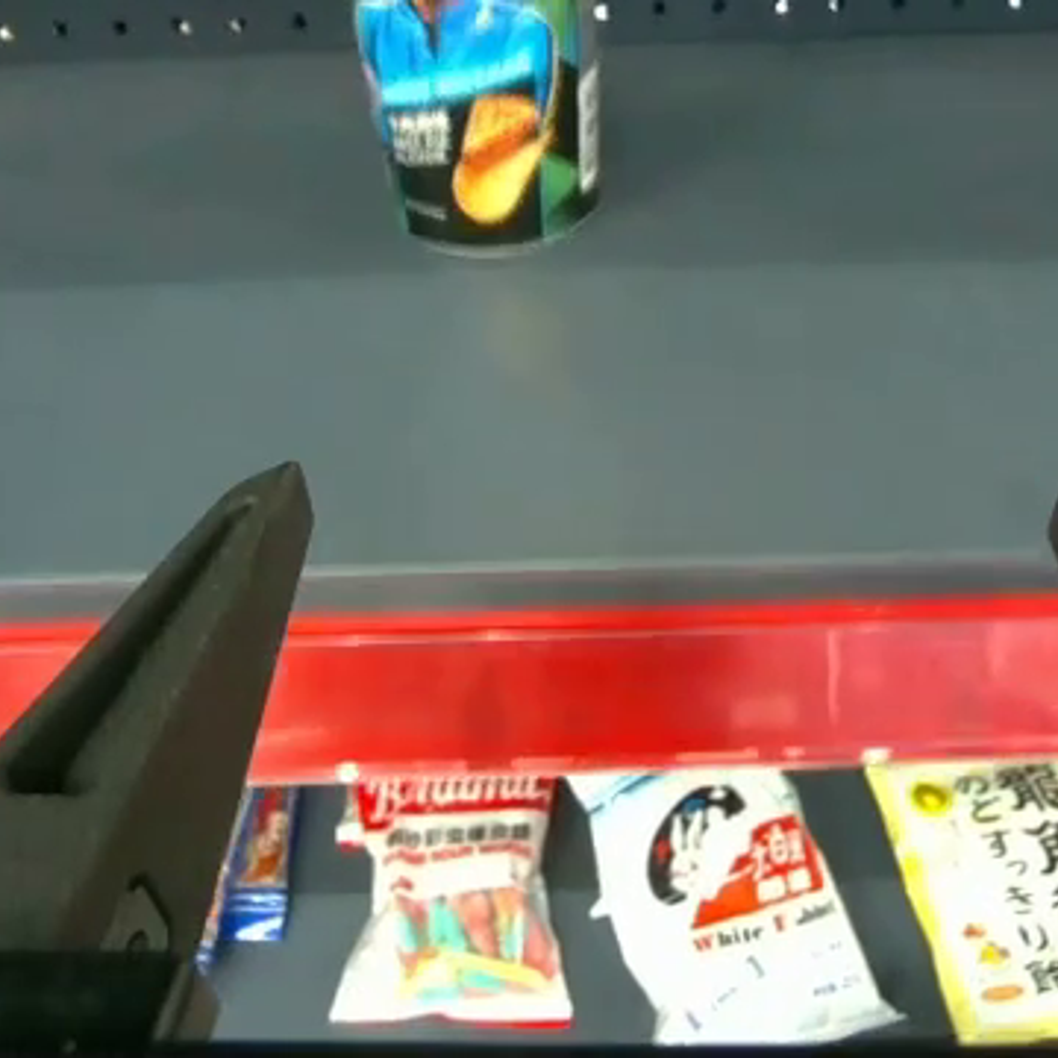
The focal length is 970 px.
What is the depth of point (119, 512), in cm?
19.5
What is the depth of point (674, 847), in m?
0.470
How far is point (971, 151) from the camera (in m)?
0.287
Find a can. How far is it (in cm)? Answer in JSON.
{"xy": [477, 63], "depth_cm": 22.6}
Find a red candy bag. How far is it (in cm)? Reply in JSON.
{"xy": [456, 944], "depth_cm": 46.5}
